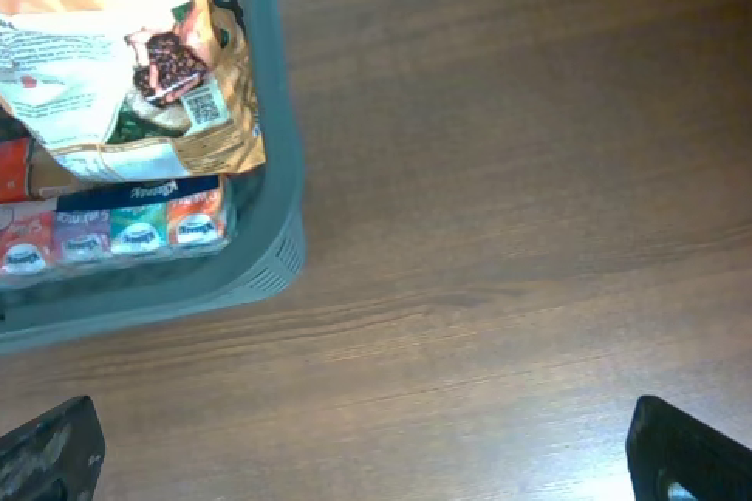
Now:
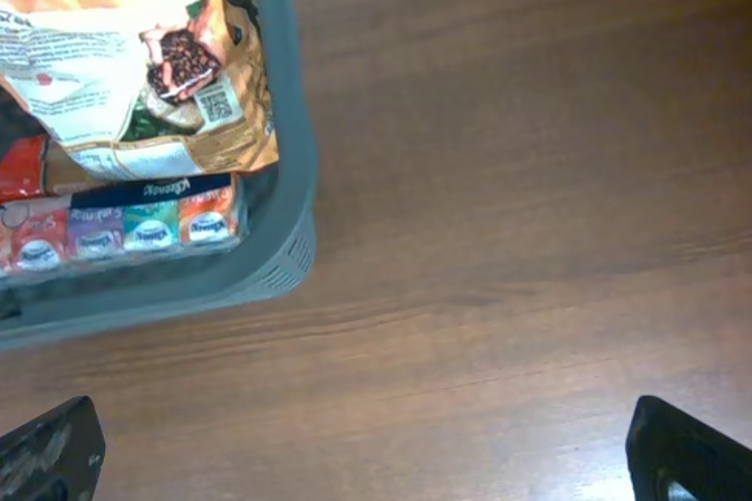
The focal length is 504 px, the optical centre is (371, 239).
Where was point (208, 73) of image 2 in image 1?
[194, 76]
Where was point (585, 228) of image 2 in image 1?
[573, 227]
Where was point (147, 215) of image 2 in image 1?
[135, 218]
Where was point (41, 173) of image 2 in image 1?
[25, 177]
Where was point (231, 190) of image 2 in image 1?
[219, 193]
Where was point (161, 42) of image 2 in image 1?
[147, 45]
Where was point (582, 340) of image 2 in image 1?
[571, 339]
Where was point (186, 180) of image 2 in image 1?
[174, 182]
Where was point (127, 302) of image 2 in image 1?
[113, 306]
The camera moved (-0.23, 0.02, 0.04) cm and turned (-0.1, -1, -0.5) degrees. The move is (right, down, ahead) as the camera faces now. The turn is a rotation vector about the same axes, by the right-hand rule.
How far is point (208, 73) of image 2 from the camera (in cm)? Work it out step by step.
In image 1: (194, 76)
Lens distortion: small
Without the rotation = (194, 76) rotated by (0.1, 1, 0.5) degrees = (205, 75)
Disparity in x = 205 - 208 = -3 px, too small to triangulate
Depth ≈ 37.6 cm
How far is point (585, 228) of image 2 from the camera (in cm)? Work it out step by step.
In image 1: (573, 227)
Lens distortion: small
Without the rotation = (573, 227) rotated by (0.1, 1, 0.5) degrees = (583, 228)
Disparity in x = 583 - 585 = -2 px, too small to triangulate
Depth ≈ 51.6 cm
